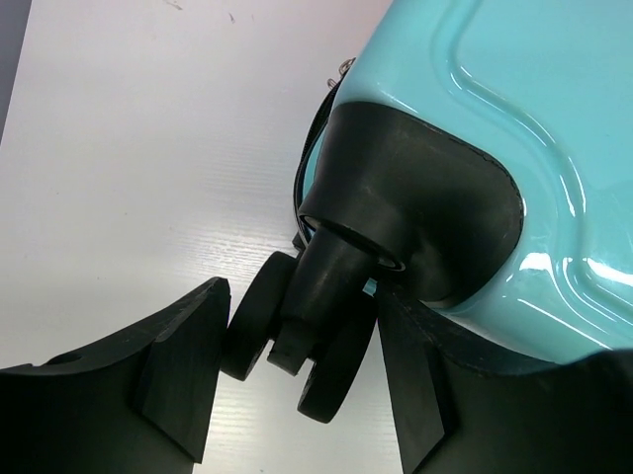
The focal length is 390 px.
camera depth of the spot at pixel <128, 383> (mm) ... 68
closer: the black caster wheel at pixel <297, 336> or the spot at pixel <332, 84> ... black caster wheel at pixel <297, 336>
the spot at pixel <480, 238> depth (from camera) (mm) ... 119
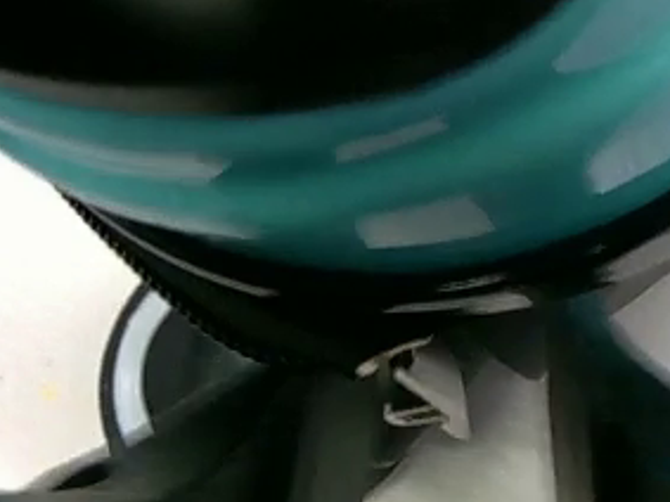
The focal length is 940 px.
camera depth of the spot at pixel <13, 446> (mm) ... 272
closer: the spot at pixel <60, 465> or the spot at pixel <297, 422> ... spot at pixel <297, 422>
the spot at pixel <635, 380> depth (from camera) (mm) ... 97
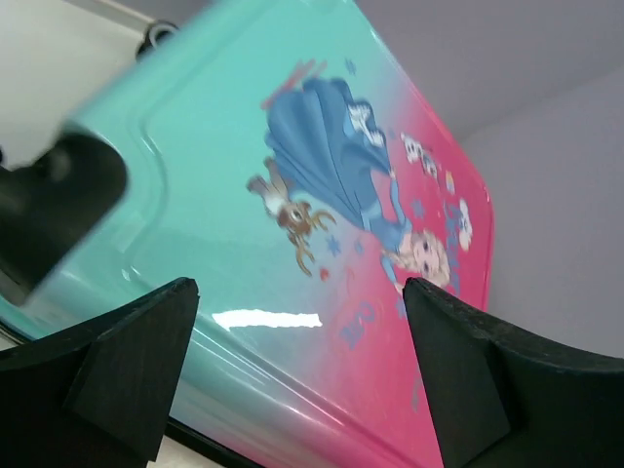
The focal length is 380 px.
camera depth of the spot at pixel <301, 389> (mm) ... 227
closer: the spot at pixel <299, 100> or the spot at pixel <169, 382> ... spot at pixel <169, 382>
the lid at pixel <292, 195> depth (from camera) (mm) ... 261
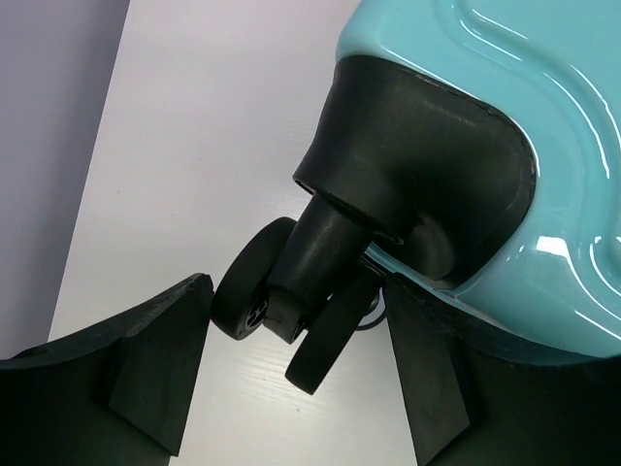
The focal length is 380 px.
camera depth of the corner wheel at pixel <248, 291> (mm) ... 133
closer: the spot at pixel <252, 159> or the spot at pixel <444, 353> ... spot at pixel <444, 353>
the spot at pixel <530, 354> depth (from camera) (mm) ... 68
